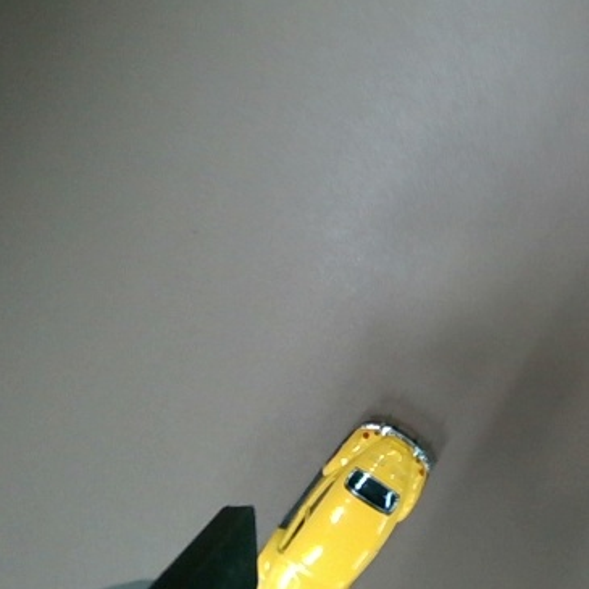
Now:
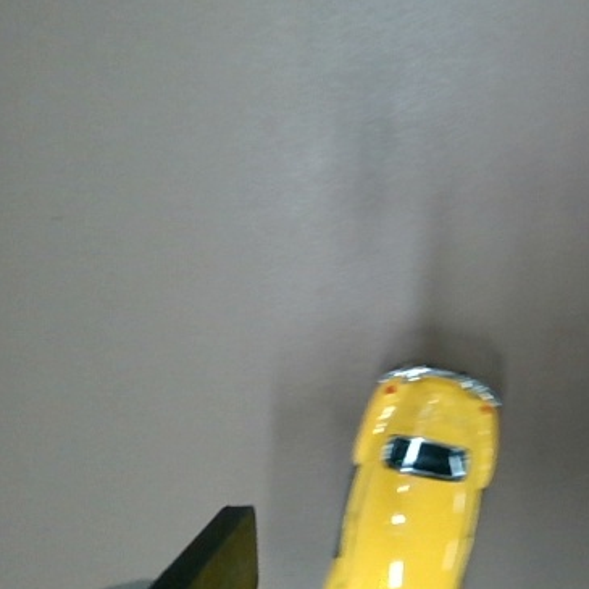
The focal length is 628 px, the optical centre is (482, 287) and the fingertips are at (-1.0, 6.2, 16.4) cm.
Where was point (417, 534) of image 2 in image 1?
[342, 536]
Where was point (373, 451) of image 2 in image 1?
[338, 471]
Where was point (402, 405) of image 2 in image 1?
[369, 449]
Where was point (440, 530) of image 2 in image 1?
[359, 540]
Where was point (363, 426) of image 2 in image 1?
[339, 453]
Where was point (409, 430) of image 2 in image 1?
[367, 467]
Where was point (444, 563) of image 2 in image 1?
[354, 564]
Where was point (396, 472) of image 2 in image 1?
[348, 490]
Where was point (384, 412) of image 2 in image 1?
[356, 448]
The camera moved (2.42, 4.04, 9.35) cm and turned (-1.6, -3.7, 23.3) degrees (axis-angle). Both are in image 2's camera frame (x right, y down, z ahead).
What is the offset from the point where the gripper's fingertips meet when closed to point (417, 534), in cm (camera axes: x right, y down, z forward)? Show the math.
In image 1: (342, 536)
Lens distortion: small
Without the rotation = (342, 536) rotated by (1.6, 3.7, -23.3) degrees = (488, 541)
Disparity in x = 488 - 417 = 71 px
Pixels from centre = 488 - 482 = 6 px
Depth = (focal length * move right - pixels from centre * move ahead) / disparity = (628 * 2.42 - 6 * 9.35) / 71 = (1519.76 - 56.1) / 71 = 1463.66 / 71 = 20.6 cm
Right of the camera = (x - centre x) * depth / focal length = (417 - 482) * 20.6 / 628 = -2.1 cm
Down from the camera = (y - centre y) * depth / focal length = (534 - 287) * 20.6 / 628 = 8.1 cm
From the fingertips = (right, down, depth) - fingertips = (-2.1, 8.1, 20.6) - (-1.0, 6.2, 16.4) = (-1.1, 1.9, 4.2) cm
Between the fingers? no
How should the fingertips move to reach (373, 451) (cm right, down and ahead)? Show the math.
In image 1: (338, 471)
Lens distortion: small
Without the rotation = (338, 471) rotated by (1.6, 3.7, -23.3) degrees = (459, 484)
Disparity in x = 459 - 373 = 86 px
Pixels from centre = 459 - 482 = -23 px
Depth = (focal length * move right - pixels from centre * move ahead) / disparity = (628 * 2.42 - (-23) * 9.35) / 86 = (1519.76 - (-215.05)) / 86 = 1734.81 / 86 = 20.2 cm
Right of the camera = (x - centre x) * depth / focal length = (373 - 482) * 20.2 / 628 = -3.5 cm
Down from the camera = (y - centre y) * depth / focal length = (451 - 287) * 20.2 / 628 = 5.3 cm
From the fingertips = (right, down, depth) - fingertips = (-3.5, 5.3, 20.2) - (-1.0, 6.2, 16.4) = (-2.5, -0.9, 3.8) cm
Between the fingers? no
